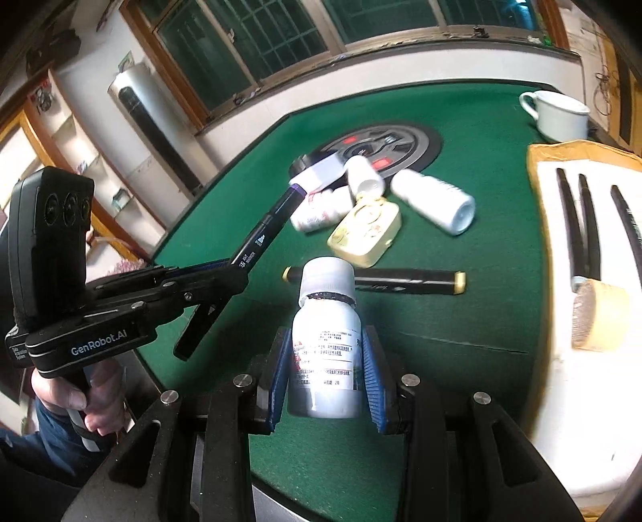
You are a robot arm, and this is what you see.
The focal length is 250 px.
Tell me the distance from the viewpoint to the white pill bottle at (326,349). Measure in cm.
About 9.6 cm

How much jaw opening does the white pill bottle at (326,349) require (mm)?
About 32 mm

